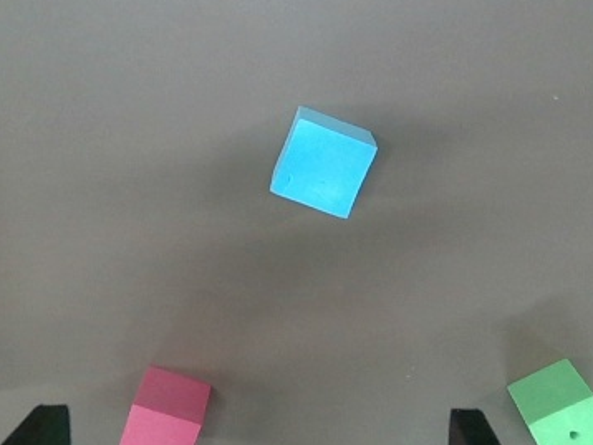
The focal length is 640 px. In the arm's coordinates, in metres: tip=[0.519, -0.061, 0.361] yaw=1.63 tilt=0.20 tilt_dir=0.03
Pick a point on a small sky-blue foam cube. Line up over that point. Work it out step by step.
Small sky-blue foam cube: pixel (325, 157)
Going straight down, the gripper lands at: (291, 144)
Error right in the image ~ 0.024 m
Error up in the image ~ -0.010 m
Image right, in the arm's axes = (cos(yaw), sin(yaw)) = (cos(1.63), sin(1.63)) = (-0.059, 0.998)
Image up, in the arm's axes = (-sin(yaw), cos(yaw)) = (-0.998, -0.059)
Move = error right * image right + error up * image up = 0.024 * (-0.059, 0.998) + (-0.010) * (-0.998, -0.059) = (0.009, 0.025) m
New position = tip + move = (0.519, -0.061) + (0.009, 0.025) = (0.528, -0.036) m
Distance to move = sqrt(0.009**2 + 0.025**2) = 0.027 m
Lined up before moving (within 0.02 m)? 0.027 >= 0.02, so no
